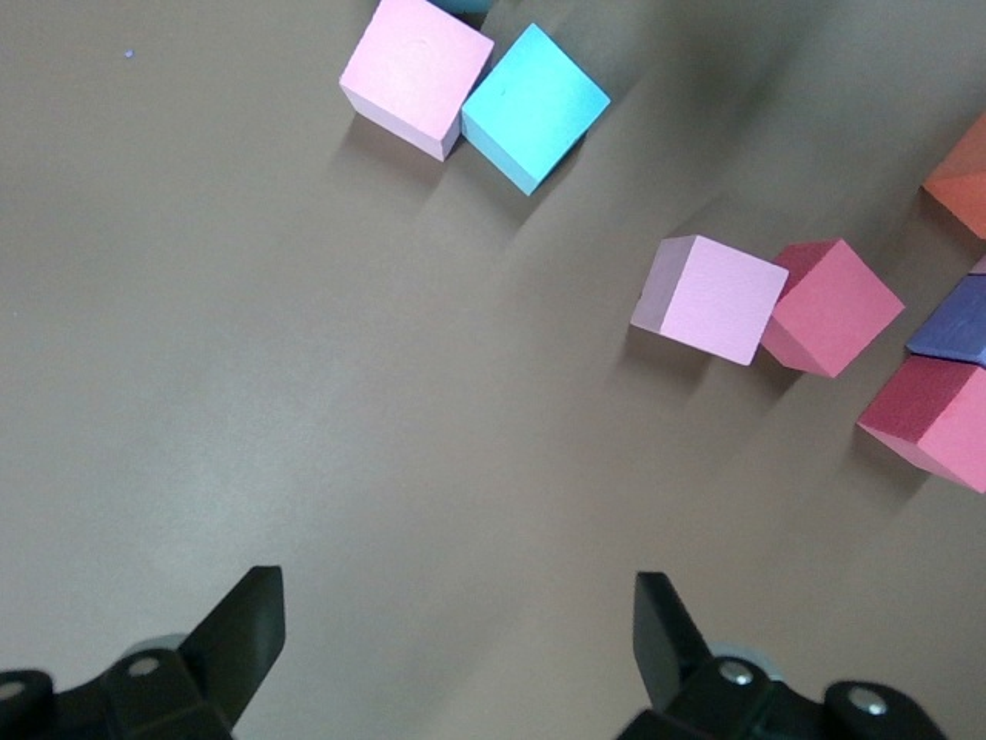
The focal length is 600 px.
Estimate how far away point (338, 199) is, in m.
0.386
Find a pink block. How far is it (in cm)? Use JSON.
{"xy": [416, 65], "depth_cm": 31.9}
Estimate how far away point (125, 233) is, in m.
0.385
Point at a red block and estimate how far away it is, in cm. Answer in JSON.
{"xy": [834, 307], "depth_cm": 34.9}
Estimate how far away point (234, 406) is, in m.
0.406
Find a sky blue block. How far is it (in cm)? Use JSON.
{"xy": [535, 104], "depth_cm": 32.4}
